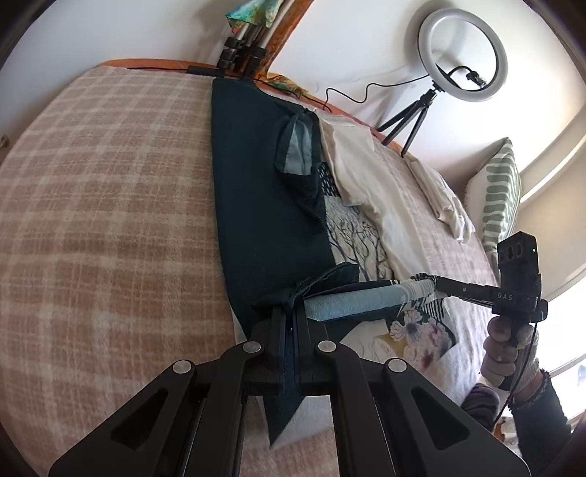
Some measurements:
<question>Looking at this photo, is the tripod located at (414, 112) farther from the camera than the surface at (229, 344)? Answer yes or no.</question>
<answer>Yes.</answer>
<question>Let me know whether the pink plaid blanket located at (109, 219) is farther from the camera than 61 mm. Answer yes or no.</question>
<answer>Yes.</answer>
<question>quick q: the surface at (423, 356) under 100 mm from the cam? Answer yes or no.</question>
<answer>No.</answer>
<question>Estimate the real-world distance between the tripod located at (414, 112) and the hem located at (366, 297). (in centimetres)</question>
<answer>49.5 cm.</answer>
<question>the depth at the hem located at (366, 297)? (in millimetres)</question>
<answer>161 mm.</answer>
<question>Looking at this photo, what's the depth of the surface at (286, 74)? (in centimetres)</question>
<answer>38.2 cm.</answer>
